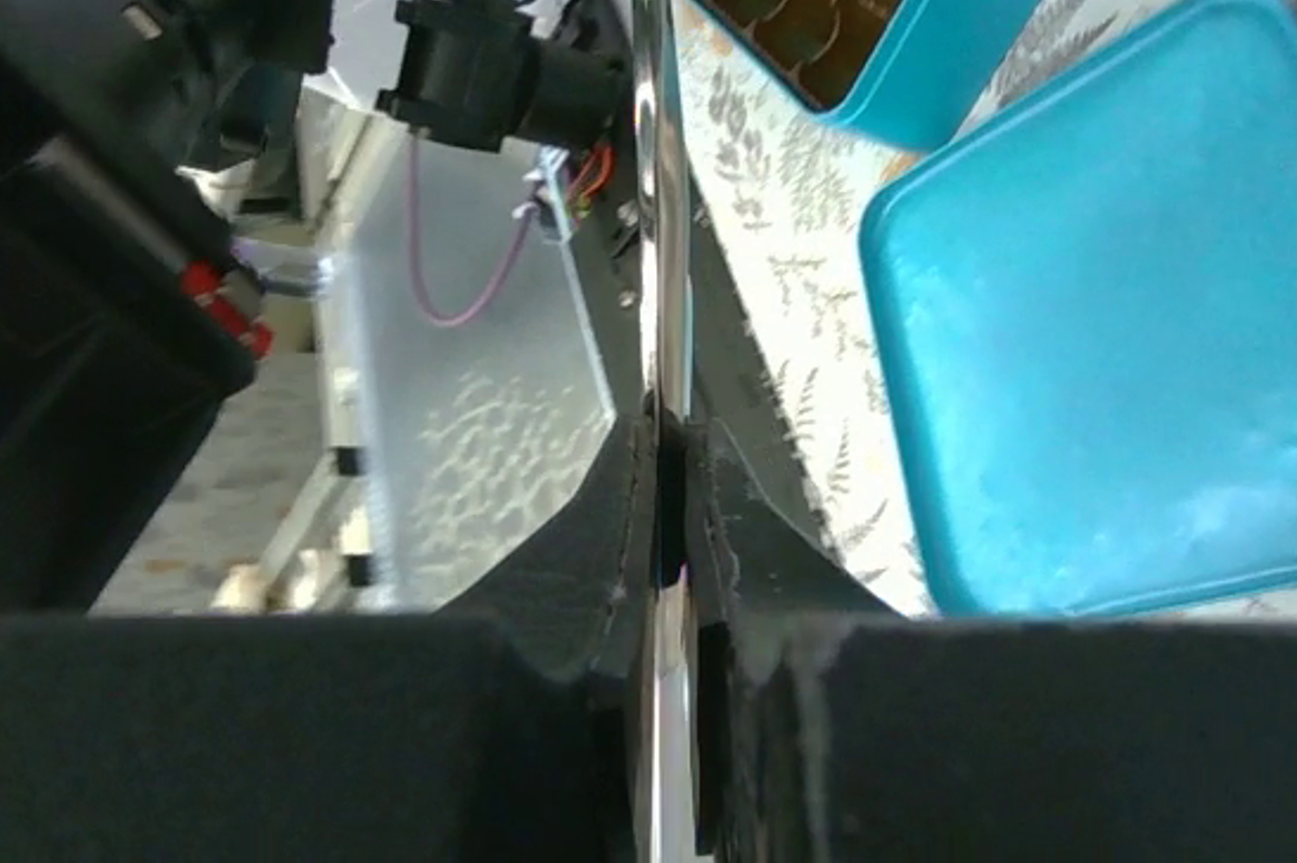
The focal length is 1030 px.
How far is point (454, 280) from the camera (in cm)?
81.2
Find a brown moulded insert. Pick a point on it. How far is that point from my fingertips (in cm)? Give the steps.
Where the fingertips would meet: at (679, 432), depth ≈ 14.9 cm
Brown moulded insert: at (826, 79), depth ≈ 42.2 cm
Ahead = object depth - fingertip depth = 42.2 - 14.9 = 27.3 cm
Right of the fingertips ≈ 5.9 cm
Down from the fingertips ≈ -11.1 cm
Straight-line distance = √(ahead² + right² + down²) = √(27.3² + 5.9² + (-11.1)²) = 30.1 cm
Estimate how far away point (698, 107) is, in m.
0.57
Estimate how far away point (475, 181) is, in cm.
80.2
